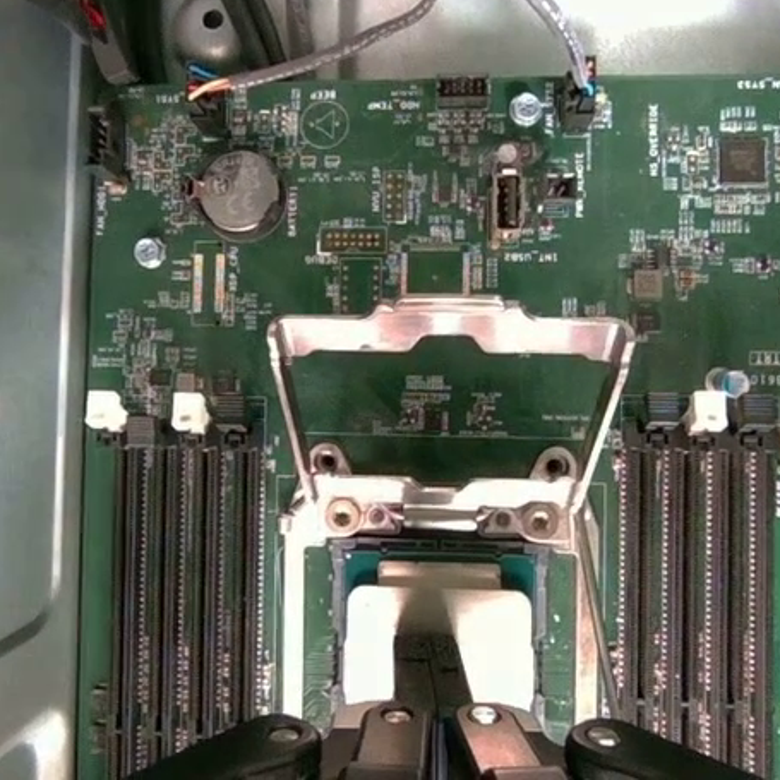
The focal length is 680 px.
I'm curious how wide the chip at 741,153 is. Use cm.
1.1
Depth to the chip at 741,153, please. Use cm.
16.3
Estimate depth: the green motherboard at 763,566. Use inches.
6.1
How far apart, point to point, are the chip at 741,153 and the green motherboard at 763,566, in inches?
3.9
